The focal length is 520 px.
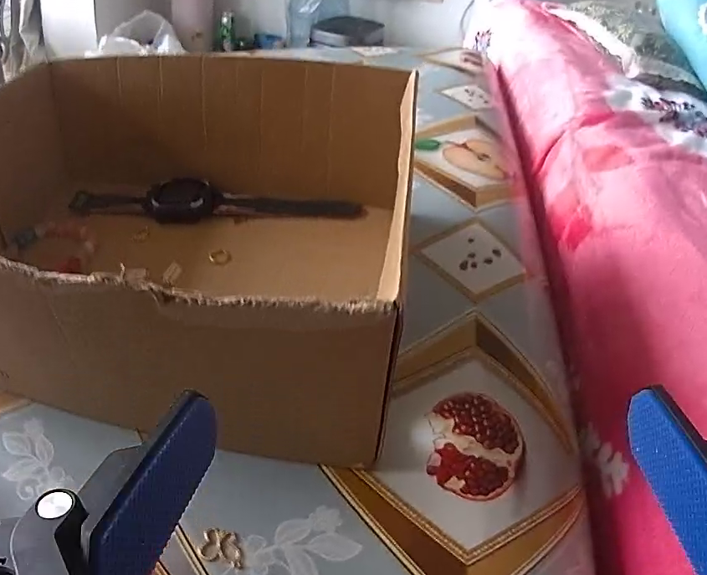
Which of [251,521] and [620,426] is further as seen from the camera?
[620,426]

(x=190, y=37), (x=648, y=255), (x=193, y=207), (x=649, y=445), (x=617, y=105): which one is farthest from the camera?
(x=190, y=37)

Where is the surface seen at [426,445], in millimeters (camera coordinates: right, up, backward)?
(35, -79, -247)

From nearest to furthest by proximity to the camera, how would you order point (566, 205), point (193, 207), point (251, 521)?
point (251, 521) → point (193, 207) → point (566, 205)

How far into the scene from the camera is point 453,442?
0.809 ft

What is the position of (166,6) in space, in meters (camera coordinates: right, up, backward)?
(-0.885, 1.232, -1.966)

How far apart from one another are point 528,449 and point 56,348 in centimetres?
23.2

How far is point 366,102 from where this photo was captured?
0.334m

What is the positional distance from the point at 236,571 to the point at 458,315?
19.5 centimetres

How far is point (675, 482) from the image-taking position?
7.8 centimetres

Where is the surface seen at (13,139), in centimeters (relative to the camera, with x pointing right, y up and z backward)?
(-26.1, 10.4, -31.6)

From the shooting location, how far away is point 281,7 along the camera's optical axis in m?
2.013

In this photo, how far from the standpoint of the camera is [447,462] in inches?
9.41

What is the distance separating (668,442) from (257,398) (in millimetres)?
154

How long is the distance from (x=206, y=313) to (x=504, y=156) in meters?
0.378

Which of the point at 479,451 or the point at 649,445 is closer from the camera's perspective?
the point at 649,445

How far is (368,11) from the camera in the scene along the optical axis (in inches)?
79.38

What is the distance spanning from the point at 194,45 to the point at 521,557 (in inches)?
88.21

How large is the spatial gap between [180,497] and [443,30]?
2.304 metres

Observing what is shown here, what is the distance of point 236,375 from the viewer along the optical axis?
7.53 inches

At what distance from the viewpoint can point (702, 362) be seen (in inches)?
9.62

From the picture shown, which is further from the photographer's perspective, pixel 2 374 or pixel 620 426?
pixel 620 426

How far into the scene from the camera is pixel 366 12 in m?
2.023
